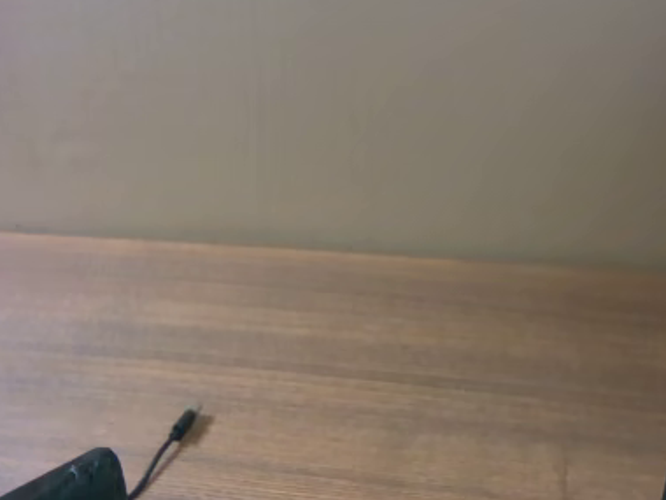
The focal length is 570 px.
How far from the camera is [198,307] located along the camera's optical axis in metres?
0.536

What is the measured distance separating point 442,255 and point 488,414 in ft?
0.912

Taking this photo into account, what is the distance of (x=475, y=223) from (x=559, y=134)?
12.8cm

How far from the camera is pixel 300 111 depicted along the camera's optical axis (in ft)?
1.993

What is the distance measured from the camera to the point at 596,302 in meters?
0.513

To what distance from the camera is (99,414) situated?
0.402 metres

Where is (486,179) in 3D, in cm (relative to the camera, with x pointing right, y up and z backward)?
(16.4, 7.4, -59.2)

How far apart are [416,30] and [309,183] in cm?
19.5

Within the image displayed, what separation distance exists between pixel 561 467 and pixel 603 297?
0.242 meters

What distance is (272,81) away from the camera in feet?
1.972

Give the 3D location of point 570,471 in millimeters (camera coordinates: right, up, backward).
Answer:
(145, -135, -326)

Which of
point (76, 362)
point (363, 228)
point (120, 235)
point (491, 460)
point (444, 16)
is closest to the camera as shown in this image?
point (491, 460)

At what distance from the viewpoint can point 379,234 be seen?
0.645 m

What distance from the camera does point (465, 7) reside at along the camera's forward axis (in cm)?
53.2

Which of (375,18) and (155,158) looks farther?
(155,158)

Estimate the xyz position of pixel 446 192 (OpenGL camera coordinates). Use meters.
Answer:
(0.123, 0.062, -0.608)

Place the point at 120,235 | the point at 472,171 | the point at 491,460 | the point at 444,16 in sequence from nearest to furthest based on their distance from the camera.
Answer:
1. the point at 491,460
2. the point at 444,16
3. the point at 472,171
4. the point at 120,235

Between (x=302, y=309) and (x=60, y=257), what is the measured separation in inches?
11.79

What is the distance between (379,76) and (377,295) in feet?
0.722

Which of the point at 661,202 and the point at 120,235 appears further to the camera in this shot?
the point at 120,235

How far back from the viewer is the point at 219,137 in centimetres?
63.9

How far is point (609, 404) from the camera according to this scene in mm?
380

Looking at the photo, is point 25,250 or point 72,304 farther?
point 25,250
